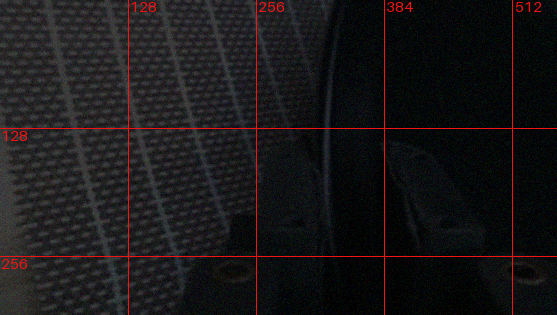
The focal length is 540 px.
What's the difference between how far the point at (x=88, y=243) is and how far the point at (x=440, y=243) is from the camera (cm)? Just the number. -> 3.1
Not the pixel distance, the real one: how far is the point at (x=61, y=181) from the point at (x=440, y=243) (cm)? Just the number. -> 7.2
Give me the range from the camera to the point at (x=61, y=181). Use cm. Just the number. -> 10.6
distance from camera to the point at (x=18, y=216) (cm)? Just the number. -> 10.0
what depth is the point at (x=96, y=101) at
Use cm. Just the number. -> 11.5
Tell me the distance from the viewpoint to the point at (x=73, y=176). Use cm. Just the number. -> 10.8
